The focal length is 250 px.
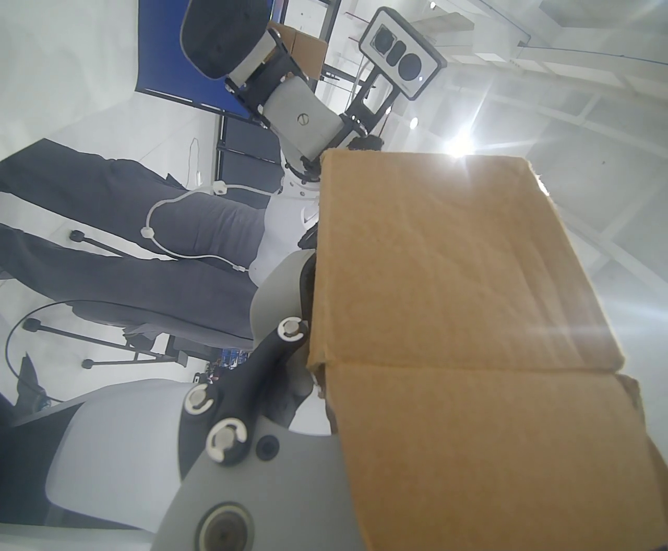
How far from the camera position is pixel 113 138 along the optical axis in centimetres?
134.2

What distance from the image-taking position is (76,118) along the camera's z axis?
279mm

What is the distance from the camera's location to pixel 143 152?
5.599 feet

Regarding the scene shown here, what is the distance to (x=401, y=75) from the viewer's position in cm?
20.0

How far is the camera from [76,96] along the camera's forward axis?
26.9 centimetres

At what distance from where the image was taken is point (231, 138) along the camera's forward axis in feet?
12.111

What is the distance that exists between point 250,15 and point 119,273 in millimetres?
718

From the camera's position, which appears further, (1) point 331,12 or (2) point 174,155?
(2) point 174,155

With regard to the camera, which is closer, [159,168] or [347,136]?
[347,136]

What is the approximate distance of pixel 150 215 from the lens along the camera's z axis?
64.2cm

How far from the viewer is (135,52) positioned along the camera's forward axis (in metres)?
0.371

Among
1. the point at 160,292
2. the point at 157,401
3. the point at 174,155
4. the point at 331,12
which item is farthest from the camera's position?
the point at 174,155

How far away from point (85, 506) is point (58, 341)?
132.6 cm

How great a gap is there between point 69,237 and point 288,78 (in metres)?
1.522

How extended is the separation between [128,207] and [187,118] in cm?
247.2

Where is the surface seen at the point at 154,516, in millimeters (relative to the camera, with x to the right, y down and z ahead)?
(-199, 281, 266)

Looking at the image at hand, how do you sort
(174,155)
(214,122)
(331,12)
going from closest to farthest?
(331,12), (174,155), (214,122)

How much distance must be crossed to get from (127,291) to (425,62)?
0.768 m

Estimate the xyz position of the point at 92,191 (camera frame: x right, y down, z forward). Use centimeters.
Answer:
(-60.5, -22.0, 61.7)

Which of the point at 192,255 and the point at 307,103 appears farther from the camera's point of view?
the point at 192,255

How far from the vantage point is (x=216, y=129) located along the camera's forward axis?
142.34 inches

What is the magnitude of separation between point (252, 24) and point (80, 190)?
2.484 ft

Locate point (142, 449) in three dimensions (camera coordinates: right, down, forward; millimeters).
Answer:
(-230, 219, 299)
